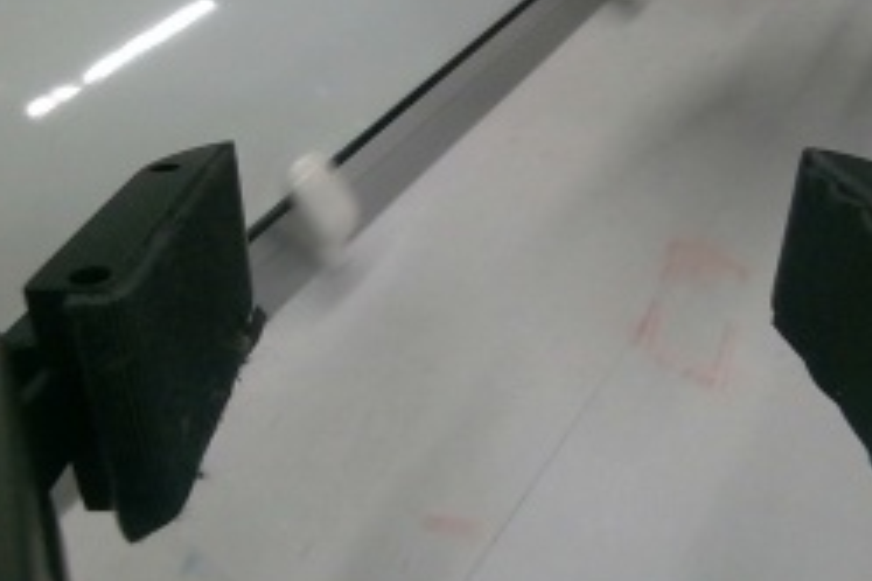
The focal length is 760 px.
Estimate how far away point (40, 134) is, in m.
0.147
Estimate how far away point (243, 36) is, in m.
0.176
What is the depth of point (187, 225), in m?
0.088
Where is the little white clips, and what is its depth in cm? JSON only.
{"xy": [327, 197], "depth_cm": 18.9}
